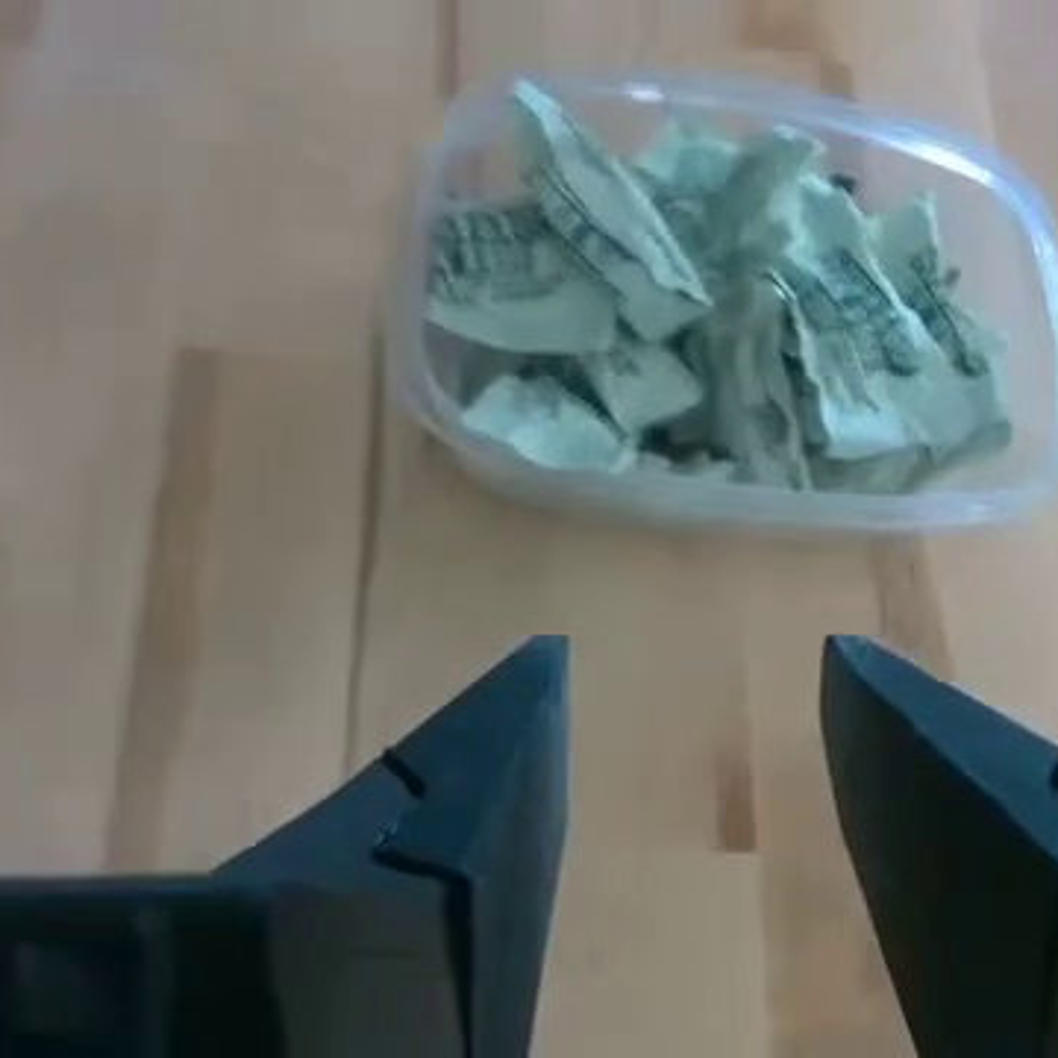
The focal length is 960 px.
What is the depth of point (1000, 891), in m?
0.070
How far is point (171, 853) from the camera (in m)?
0.184
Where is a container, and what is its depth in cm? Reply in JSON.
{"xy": [903, 157], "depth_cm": 22.3}
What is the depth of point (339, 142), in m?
0.242
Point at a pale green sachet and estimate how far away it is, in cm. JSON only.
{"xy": [595, 204], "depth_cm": 19.0}
